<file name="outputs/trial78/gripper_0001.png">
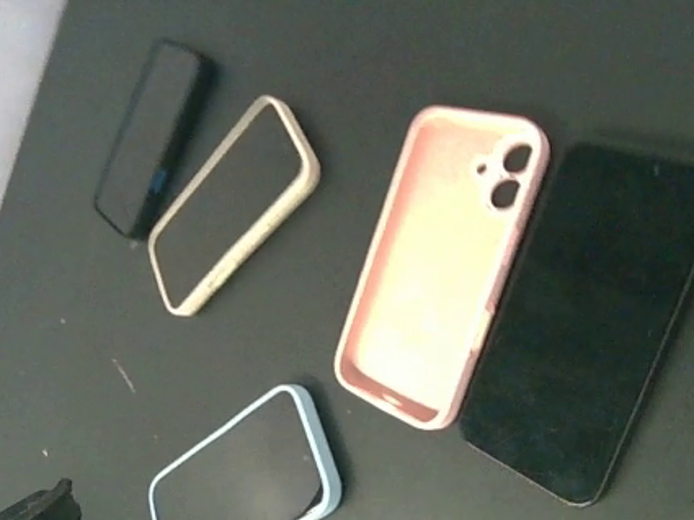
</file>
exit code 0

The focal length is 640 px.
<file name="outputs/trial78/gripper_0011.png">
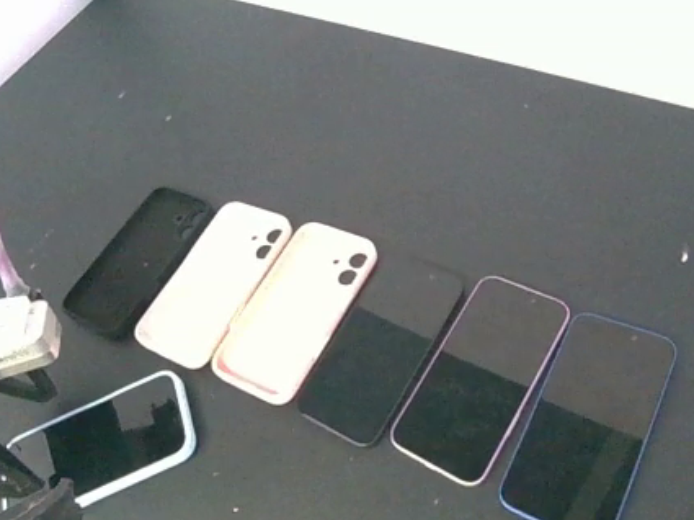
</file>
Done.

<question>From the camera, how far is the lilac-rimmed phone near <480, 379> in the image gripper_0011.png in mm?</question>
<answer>442</answer>
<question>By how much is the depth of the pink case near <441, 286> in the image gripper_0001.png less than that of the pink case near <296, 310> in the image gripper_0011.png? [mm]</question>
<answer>192</answer>
